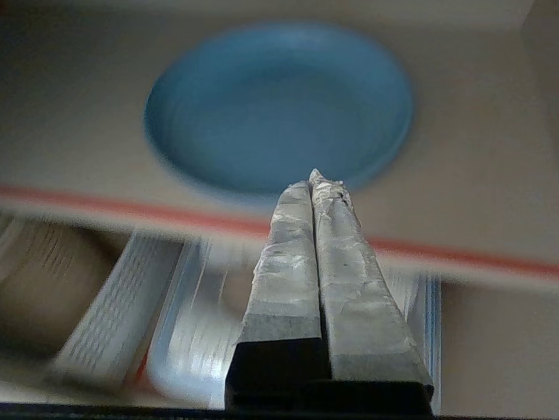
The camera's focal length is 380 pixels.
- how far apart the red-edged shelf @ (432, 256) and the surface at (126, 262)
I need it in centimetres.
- 40.0cm
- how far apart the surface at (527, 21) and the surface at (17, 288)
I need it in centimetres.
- 56.7cm
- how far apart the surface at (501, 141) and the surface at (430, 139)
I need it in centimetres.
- 5.2cm
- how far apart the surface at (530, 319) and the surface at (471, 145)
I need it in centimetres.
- 13.4cm
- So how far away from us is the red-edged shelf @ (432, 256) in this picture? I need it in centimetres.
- 23.3cm
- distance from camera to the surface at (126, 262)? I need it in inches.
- 19.6in
